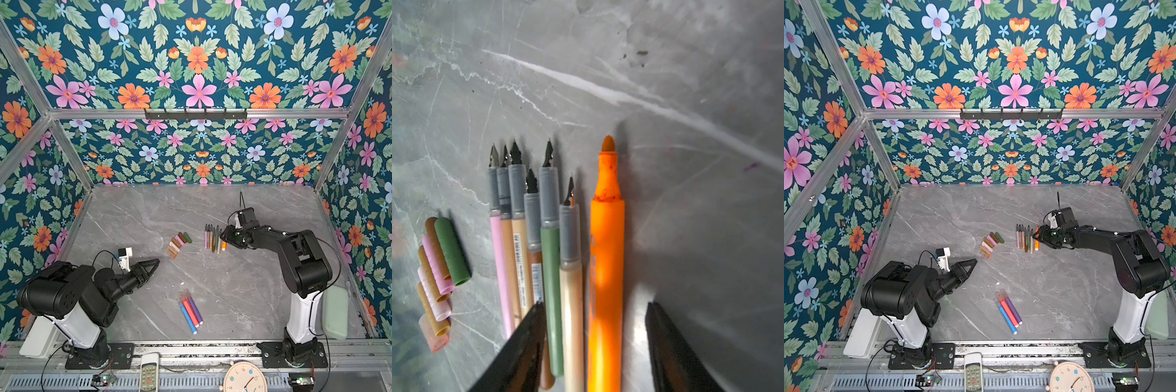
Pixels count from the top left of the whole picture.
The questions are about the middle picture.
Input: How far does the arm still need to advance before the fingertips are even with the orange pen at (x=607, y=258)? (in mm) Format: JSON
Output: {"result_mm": 10}
